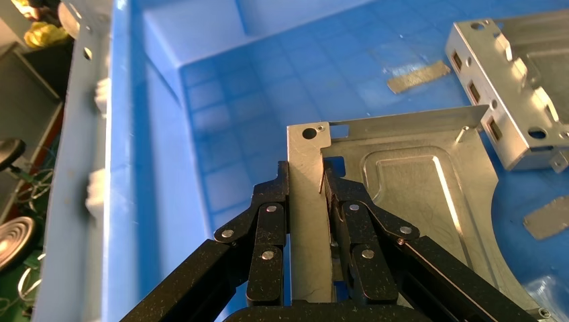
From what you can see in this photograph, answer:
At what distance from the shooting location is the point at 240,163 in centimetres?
26.3

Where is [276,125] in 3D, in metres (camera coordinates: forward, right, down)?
(0.284, -0.009, -0.038)

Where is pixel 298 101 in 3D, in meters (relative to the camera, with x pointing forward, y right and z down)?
(0.298, 0.013, -0.064)

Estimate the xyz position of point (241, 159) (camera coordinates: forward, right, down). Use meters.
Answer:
(0.265, -0.040, -0.004)

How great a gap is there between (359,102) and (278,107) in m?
0.080

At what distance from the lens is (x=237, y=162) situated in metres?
0.264

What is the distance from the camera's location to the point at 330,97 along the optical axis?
11.60 inches

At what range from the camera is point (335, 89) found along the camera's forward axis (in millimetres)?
300

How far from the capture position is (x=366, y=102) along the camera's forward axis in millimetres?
284

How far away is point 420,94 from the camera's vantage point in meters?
0.279

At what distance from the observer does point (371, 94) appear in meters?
0.289

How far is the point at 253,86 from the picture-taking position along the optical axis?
0.319m

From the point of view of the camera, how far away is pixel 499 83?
221mm
